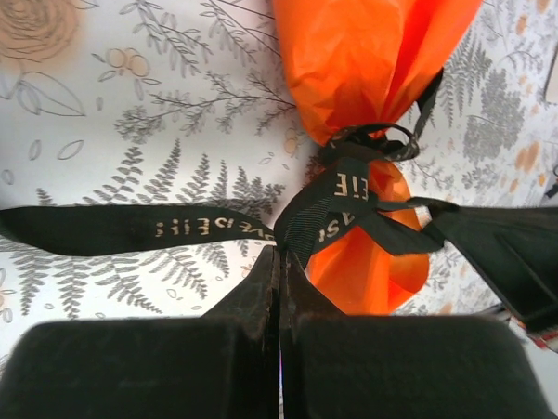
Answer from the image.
- What's the camera's distance to pixel (8, 281)? I need it in metres. Return JSON.
- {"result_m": 0.162}
- In this picture, how far from the camera is pixel (197, 212)? I need it in metres. Return JSON.
- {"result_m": 0.210}
- Give me the direct distance from pixel (231, 4) to pixel (266, 194). I need it in metres. Return JSON.
- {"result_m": 0.112}
- Tell me: pixel (231, 4) or pixel (201, 269), which is nearer the camera? Return JSON.
- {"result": "pixel (231, 4)"}
- Which is farther away in this picture, pixel (328, 361) or pixel (456, 166)? Return JSON.
- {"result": "pixel (456, 166)"}
- Estimate depth: pixel (266, 194). I need it in metres. Return JSON.
- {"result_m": 0.240}
- If you stretched a string from pixel (8, 281) straight to pixel (201, 269), how long would it be? I need it in metres. Return JSON.
- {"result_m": 0.098}
